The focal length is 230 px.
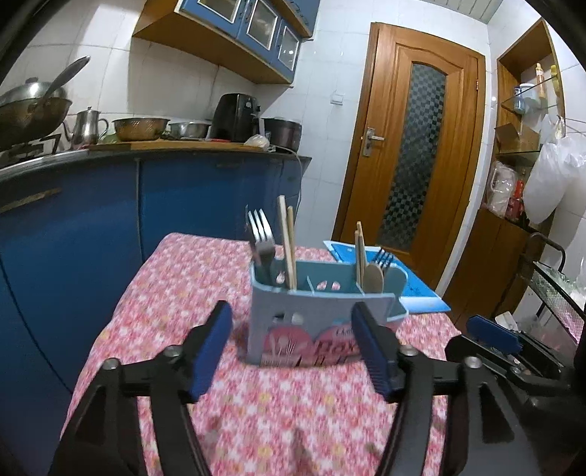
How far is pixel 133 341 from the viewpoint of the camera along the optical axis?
21.0cm

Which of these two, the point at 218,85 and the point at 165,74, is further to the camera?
the point at 218,85

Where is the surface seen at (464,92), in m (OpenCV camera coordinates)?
(1.119, -0.971, 0.980)

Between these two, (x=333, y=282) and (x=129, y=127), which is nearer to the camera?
(x=333, y=282)

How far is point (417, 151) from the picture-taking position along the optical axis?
48.36 inches

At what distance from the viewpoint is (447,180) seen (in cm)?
122.0

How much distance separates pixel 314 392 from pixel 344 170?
4.799ft

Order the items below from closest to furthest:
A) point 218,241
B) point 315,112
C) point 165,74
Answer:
point 218,241, point 165,74, point 315,112

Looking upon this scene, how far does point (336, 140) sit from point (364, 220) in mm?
565

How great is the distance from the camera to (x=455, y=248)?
1.309m

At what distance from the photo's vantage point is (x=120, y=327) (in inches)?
8.48

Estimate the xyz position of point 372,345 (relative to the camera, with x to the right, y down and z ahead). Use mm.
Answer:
(31, 42, 81)

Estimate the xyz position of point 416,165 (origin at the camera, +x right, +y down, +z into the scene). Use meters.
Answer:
(0.768, -0.462, 1.258)

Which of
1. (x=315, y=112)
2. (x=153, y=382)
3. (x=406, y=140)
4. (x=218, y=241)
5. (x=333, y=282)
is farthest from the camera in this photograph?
(x=315, y=112)

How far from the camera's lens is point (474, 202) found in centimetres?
117.9

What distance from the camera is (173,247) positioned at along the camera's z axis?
43.7cm

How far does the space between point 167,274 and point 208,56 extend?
3.997ft

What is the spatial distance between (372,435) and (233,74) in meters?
1.732

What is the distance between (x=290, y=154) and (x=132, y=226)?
36.26 inches

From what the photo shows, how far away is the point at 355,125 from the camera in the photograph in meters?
1.346

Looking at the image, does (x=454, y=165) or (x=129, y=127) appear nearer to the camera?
(x=129, y=127)

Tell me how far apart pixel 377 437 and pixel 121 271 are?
610 millimetres

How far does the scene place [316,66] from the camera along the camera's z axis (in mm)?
1314
